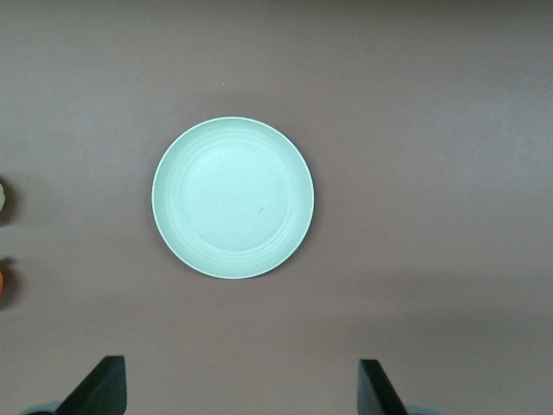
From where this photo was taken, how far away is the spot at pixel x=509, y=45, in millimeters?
568 mm

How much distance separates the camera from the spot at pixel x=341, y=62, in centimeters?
57 cm

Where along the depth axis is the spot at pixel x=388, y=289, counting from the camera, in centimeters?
57 cm

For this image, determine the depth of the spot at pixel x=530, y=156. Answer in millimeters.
570 mm

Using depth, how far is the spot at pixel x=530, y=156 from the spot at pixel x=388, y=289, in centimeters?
28 cm

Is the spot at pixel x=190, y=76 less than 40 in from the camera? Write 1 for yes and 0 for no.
1

